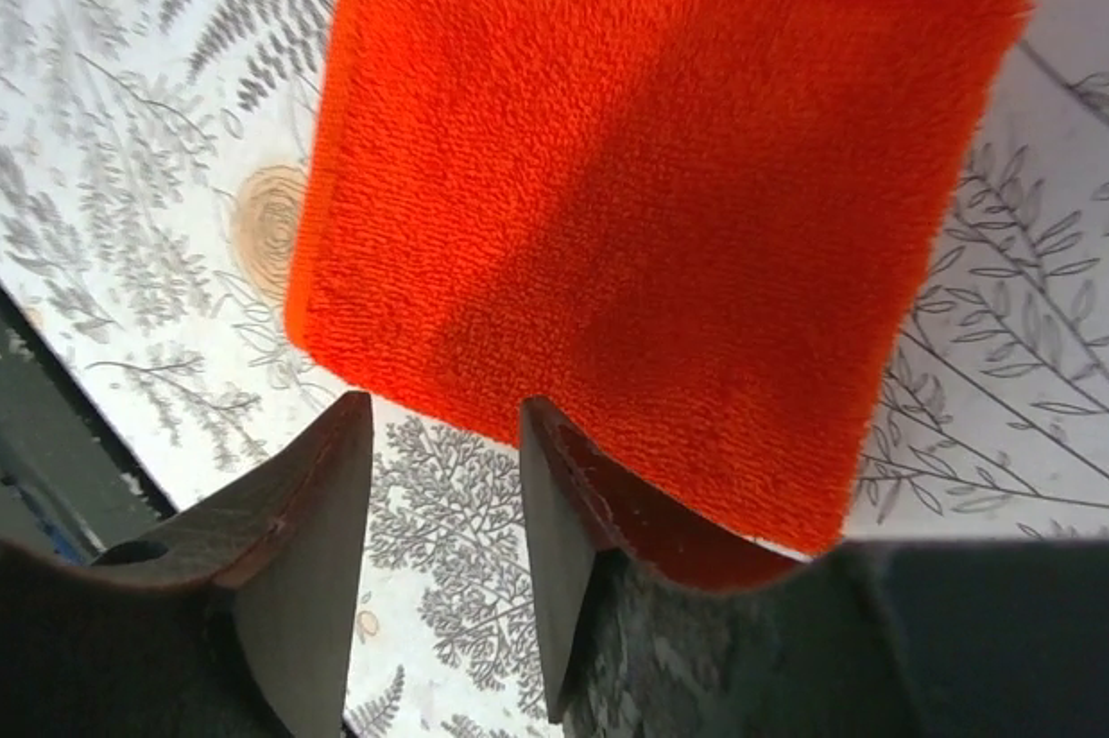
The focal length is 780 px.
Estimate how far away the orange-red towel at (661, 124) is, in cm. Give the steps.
Physical size ≈ 12.3 cm
Edge pixels: (335, 16), (938, 217)
Size in the image = √((938 - 335)² + (217 - 16)²) = 636 px
Distance = focal length × physical size / size in the image = 780 × 12.3 / 636 = 15.1 cm
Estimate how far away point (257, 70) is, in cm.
21.2
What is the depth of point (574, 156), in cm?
15.1
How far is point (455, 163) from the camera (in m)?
0.164
